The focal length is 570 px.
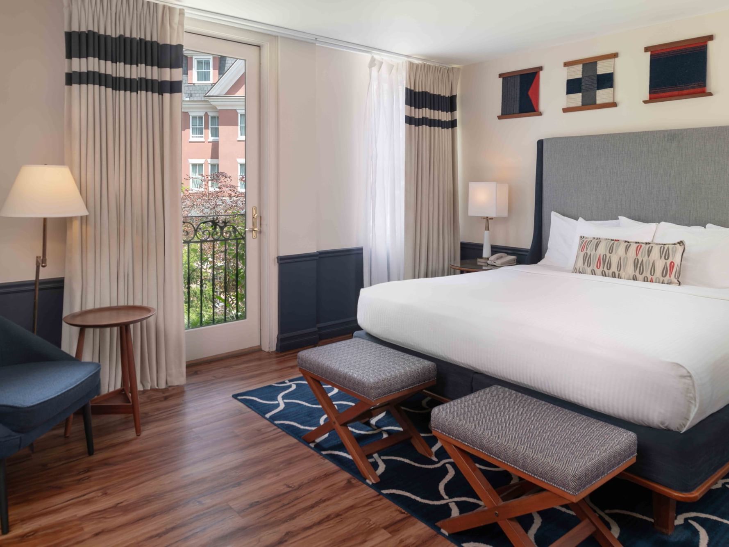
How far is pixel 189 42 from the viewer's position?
12.8 ft

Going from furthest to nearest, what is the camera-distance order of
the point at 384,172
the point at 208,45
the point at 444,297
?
the point at 384,172 → the point at 208,45 → the point at 444,297

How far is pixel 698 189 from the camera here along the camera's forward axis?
386 cm

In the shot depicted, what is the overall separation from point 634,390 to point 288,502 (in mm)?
1468

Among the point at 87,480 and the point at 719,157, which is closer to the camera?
the point at 87,480

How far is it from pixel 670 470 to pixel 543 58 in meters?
3.67

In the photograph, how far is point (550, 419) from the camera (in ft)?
6.98

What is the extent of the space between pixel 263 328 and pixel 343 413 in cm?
190

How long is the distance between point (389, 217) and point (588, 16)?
216cm

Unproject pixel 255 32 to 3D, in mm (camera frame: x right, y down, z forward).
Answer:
(-790, -1752, 4141)

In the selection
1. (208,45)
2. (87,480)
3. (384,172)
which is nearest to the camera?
(87,480)

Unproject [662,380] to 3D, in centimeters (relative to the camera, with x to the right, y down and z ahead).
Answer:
(110, 39, 209)

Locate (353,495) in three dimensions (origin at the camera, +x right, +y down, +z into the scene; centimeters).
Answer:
(-5, 96, 246)

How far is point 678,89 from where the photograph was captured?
13.0 feet

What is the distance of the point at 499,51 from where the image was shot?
4.84 meters

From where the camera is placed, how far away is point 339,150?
481 cm

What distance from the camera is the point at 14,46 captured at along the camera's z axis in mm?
3158

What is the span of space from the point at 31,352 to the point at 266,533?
1.51 meters

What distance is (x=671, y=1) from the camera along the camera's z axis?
3551 mm

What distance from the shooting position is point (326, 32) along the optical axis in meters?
4.24

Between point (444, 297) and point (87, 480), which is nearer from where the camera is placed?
point (87, 480)

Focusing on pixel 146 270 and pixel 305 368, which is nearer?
pixel 305 368

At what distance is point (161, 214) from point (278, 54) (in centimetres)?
153
